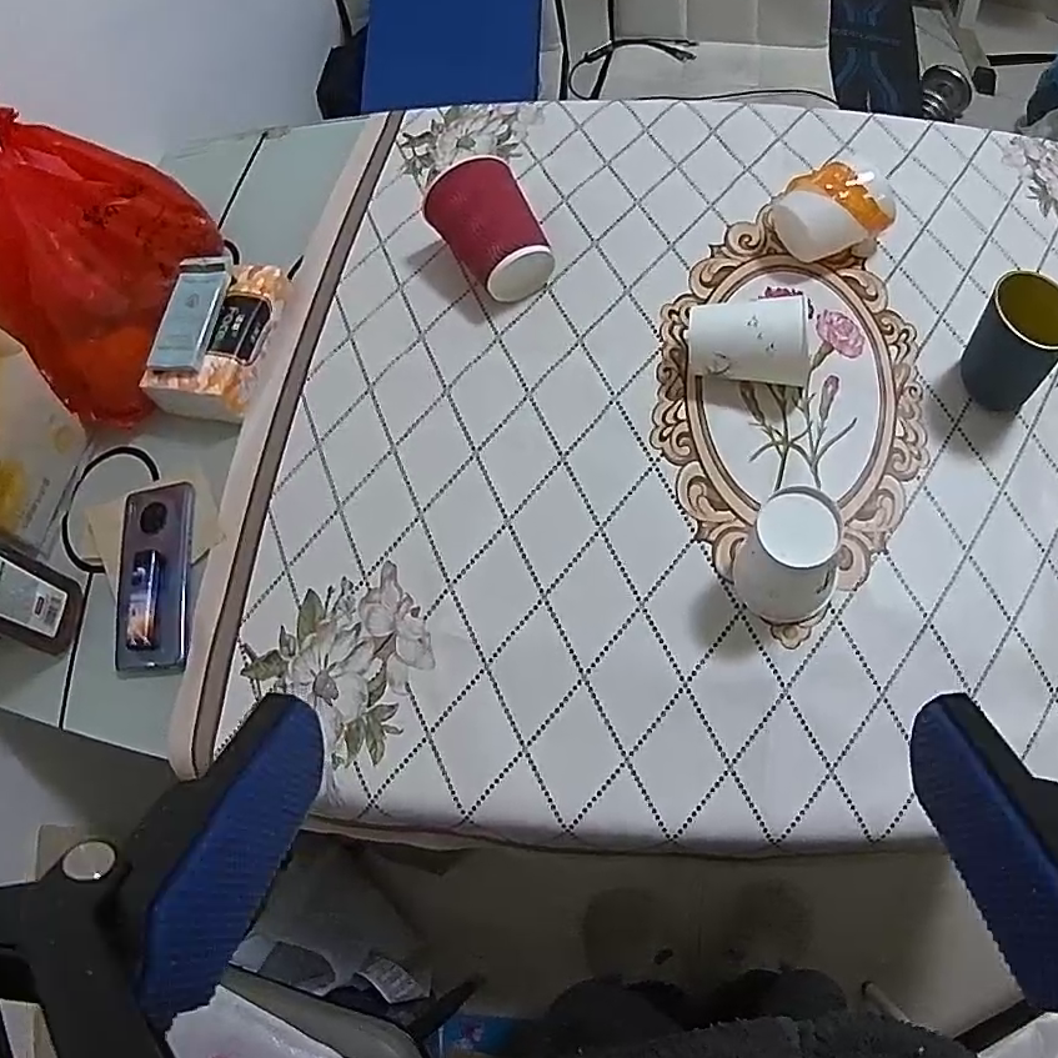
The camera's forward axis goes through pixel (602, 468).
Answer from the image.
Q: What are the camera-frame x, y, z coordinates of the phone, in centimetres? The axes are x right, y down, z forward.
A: (-37.6, 8.1, 54.9)
